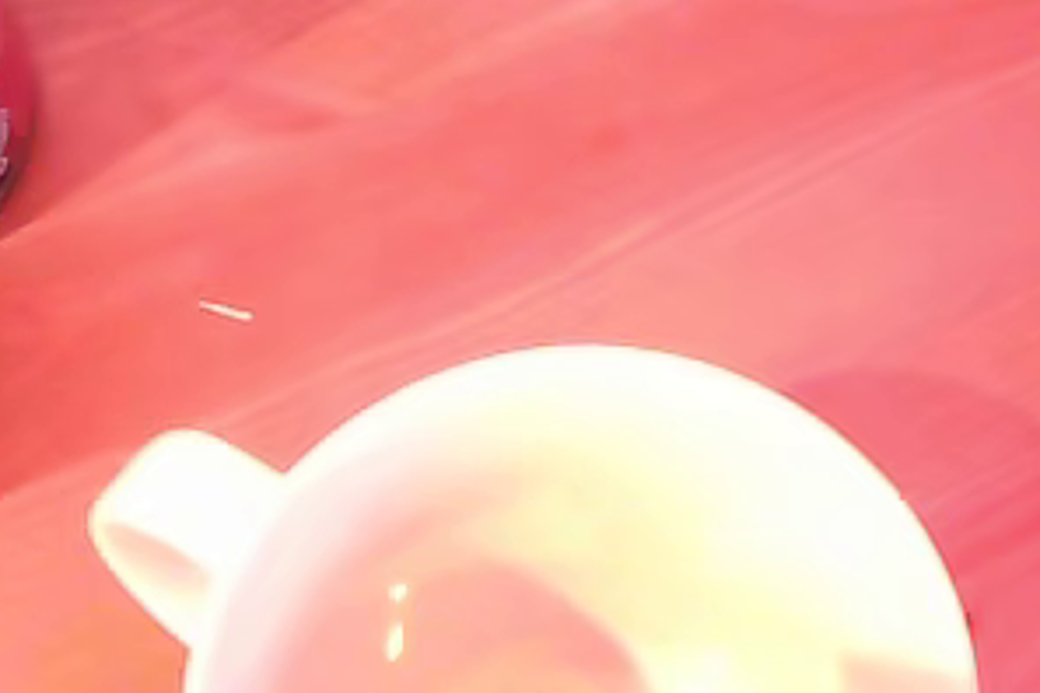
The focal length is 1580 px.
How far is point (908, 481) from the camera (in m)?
0.27
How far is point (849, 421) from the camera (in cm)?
27.1
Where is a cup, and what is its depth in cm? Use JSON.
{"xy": [611, 565], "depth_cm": 19.7}
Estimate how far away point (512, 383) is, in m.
0.18
